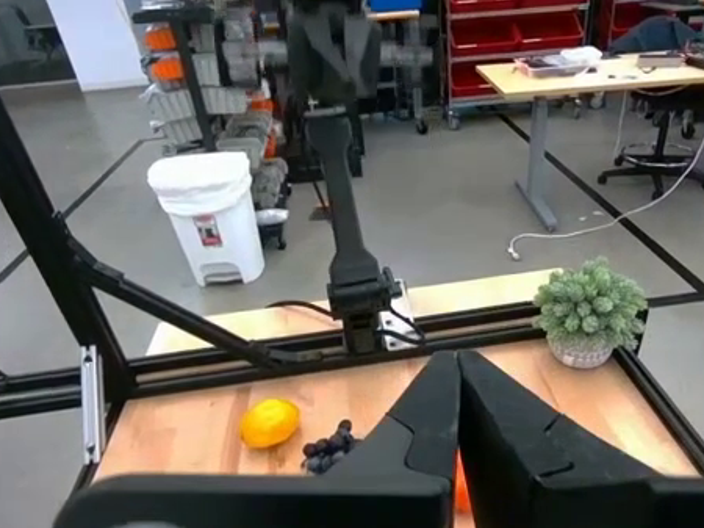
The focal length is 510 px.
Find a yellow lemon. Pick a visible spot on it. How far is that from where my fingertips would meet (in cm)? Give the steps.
Where the fingertips would meet: at (453, 369), depth ≈ 10.9 cm
Yellow lemon: at (268, 426), depth ≈ 62.4 cm
Forward = object depth - fingertip depth = 62.4 - 10.9 = 51.5 cm
Right of the fingertips ≈ -17.8 cm
Down from the fingertips ≈ 15.8 cm
Total distance = sqrt(forward^2 + right^2 + down^2) = sqrt(51.5^2 + (-17.8)^2 + 15.8^2) = 56.7 cm
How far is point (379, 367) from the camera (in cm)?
75.8
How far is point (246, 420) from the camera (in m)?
0.632
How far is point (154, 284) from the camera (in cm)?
252.2
